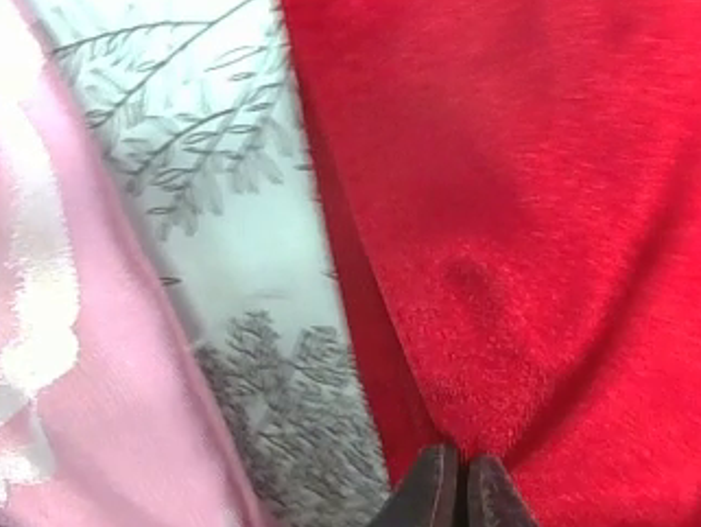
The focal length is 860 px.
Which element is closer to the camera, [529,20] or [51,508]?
[529,20]

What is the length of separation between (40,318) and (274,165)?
0.050 m

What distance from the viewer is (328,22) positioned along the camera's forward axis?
163mm

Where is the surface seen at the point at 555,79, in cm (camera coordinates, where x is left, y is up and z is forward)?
(-3.8, 3.3, 15.8)

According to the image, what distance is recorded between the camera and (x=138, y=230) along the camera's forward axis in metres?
0.172

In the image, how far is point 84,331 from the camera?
0.528 feet

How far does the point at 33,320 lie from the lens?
163mm

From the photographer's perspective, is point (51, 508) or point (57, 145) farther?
point (51, 508)

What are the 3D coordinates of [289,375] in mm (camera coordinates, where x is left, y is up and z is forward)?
(12, -23, 175)

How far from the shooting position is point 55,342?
0.532ft

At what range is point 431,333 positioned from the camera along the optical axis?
168mm

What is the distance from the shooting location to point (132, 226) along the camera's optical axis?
0.172 m

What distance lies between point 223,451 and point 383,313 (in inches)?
1.58

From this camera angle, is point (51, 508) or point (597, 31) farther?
point (51, 508)

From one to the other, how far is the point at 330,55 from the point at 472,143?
3.0 centimetres

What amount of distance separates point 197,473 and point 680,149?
0.108 m

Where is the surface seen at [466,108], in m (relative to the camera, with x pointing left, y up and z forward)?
(-0.022, 0.028, 0.162)

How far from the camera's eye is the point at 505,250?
0.536 feet

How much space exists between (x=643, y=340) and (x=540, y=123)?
1.83 inches

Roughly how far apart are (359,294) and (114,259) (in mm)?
45

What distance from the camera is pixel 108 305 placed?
0.160 meters
